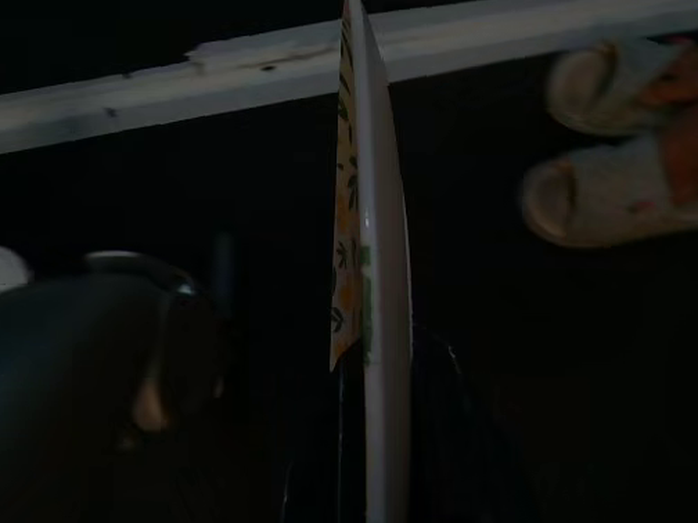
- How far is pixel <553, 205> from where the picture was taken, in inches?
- Looks like 21.4 in.
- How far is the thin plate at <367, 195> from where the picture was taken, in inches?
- Looks like 3.1 in.
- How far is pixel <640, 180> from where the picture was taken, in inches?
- Looks like 20.0 in.
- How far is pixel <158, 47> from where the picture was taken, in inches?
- Looks like 23.2 in.
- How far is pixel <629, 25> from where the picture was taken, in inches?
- Looks like 23.8 in.
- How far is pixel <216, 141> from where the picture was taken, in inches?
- Looks like 23.2 in.
